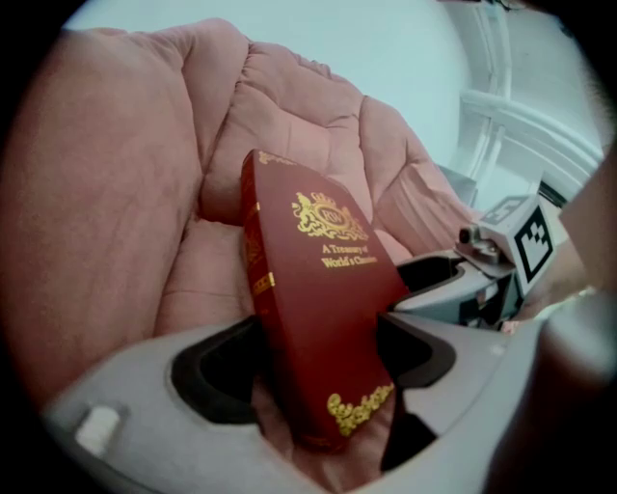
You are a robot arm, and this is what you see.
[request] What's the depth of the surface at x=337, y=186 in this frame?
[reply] It's about 18.0cm away.
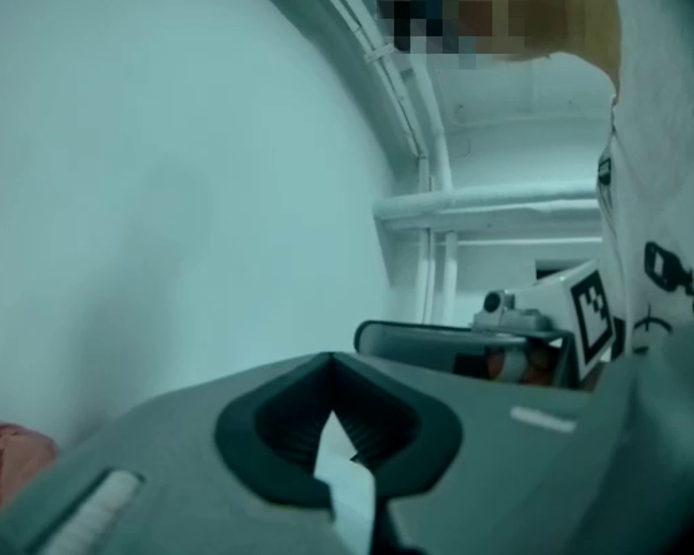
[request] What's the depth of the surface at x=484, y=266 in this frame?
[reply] It's about 152.9cm away.
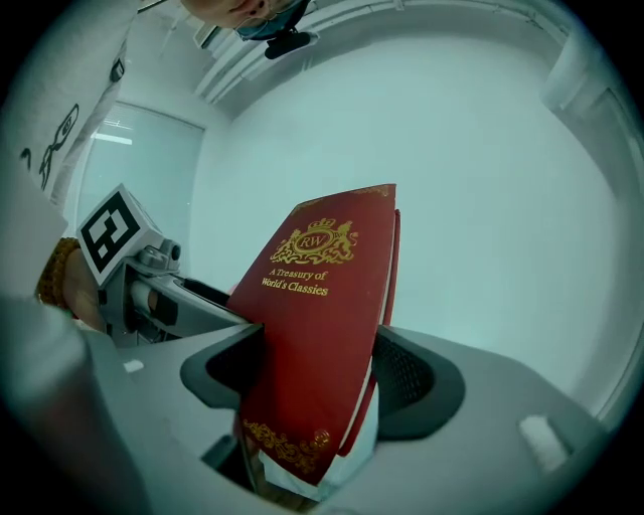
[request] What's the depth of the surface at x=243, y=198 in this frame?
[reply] It's about 120.0cm away.
